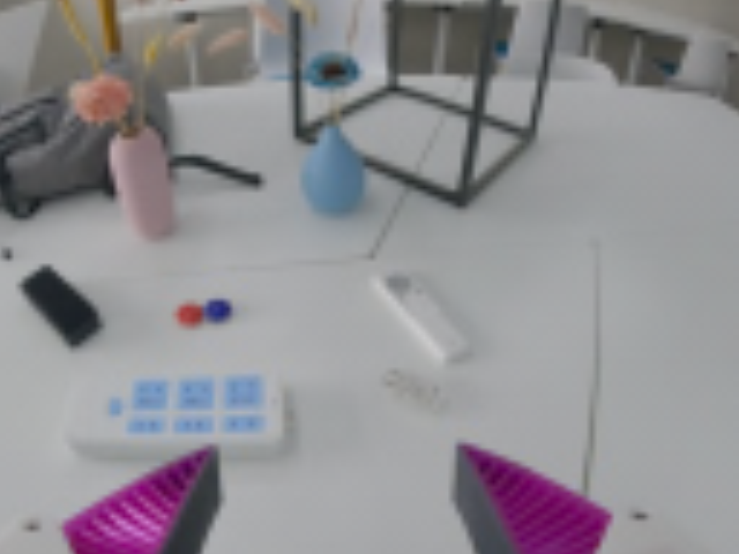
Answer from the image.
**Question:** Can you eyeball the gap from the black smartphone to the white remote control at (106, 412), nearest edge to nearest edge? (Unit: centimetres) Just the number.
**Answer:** 7.8

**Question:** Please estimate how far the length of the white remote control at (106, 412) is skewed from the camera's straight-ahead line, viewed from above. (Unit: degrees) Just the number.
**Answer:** 79

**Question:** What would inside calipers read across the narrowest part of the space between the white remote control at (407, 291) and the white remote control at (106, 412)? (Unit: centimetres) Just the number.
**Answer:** 16.5

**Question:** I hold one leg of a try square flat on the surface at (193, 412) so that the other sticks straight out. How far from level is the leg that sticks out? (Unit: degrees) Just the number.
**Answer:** 90

